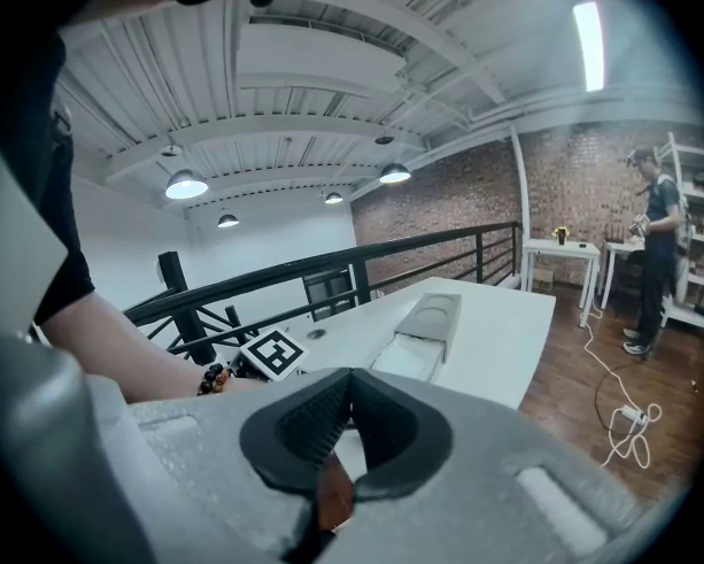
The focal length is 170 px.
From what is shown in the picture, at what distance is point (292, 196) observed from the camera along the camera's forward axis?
4878 millimetres

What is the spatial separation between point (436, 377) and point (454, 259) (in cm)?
123.0

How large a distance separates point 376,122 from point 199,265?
5586 millimetres

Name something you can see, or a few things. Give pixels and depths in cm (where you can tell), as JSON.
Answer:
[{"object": "box", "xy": [438, 310], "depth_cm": 41.7}, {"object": "person", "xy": [656, 232]}]

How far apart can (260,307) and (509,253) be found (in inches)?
231.31

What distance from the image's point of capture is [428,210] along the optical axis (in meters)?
3.48

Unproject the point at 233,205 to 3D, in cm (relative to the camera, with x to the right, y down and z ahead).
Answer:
(-339.6, -220.9, 421.1)

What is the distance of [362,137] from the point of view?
227.7 cm

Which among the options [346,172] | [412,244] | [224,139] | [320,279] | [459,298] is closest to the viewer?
[459,298]

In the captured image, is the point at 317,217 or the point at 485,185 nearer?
the point at 485,185

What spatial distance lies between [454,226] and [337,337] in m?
3.53

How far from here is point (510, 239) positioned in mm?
2136

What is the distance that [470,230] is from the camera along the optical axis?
1.31 m

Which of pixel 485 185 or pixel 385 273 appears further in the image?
pixel 385 273

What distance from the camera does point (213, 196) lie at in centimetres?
361.1

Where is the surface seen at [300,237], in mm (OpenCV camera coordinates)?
(-1615, -1400, 5231)

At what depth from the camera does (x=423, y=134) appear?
277.3 centimetres

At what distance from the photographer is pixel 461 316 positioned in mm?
475
